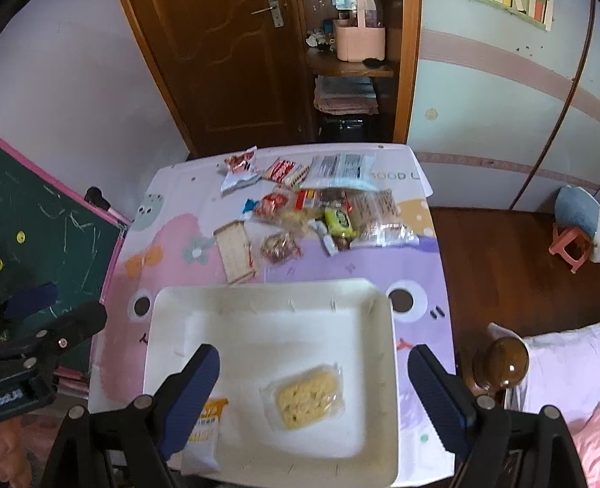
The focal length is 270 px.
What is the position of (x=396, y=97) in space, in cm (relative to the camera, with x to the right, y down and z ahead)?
(32.0, -51.7, 76.8)

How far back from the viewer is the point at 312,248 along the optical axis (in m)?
0.434

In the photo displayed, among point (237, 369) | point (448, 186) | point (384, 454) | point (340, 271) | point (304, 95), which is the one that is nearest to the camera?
point (384, 454)

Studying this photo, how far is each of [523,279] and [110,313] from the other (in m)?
1.619

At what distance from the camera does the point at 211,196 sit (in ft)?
1.783

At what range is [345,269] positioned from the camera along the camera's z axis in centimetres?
40.4

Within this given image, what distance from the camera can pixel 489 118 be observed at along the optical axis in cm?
75.0

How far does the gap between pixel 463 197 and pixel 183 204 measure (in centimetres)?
125.8

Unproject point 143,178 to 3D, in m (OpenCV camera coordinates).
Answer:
(-0.856, -0.381, 1.238)

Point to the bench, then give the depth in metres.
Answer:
(416, 271), 0.384 metres

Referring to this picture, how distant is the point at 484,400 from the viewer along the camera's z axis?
5.9 centimetres

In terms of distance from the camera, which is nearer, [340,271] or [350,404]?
[350,404]

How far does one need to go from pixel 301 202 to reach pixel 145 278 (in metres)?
0.337

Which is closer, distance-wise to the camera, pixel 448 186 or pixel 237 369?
pixel 237 369

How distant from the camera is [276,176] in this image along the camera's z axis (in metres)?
0.526

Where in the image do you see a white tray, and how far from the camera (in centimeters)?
(183, 322), 37.5 centimeters

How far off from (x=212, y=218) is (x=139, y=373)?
1.076 feet

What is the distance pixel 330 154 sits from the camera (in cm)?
55.8

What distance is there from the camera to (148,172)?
1.277 m
